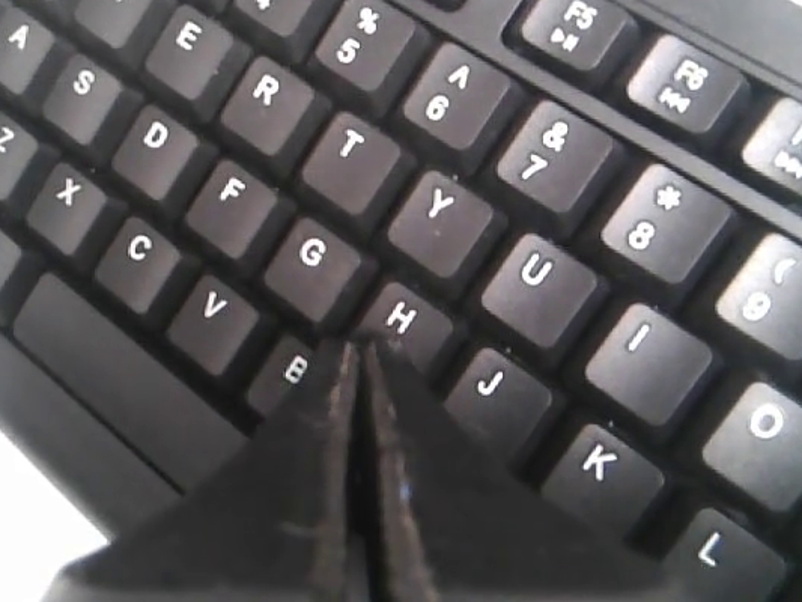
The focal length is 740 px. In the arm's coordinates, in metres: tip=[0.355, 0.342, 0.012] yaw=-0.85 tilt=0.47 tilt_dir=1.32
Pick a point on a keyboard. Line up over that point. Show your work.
Keyboard: pixel (193, 136)
Where the gripper would land: (369, 425)
Gap right in the picture: about -0.035 m
Gap up in the picture: about 0.049 m
Picture right, in the arm's axes = (cos(yaw), sin(yaw)) = (cos(-0.85), sin(-0.85)) = (0.660, -0.751)
Picture up, in the arm's axes = (-sin(yaw), cos(yaw)) = (0.751, 0.660)
Move = gap right * picture right + gap up * picture up = -0.035 * (0.660, -0.751) + 0.049 * (0.751, 0.660) = (0.014, 0.059) m
Target = tip + move = (0.355, 0.342) + (0.014, 0.059) = (0.369, 0.401) m
Length of the move = sqrt(0.014^2 + 0.059^2) = 0.061 m
Lined up to begin with (within 0.02 m)? 0.061 >= 0.02, so no
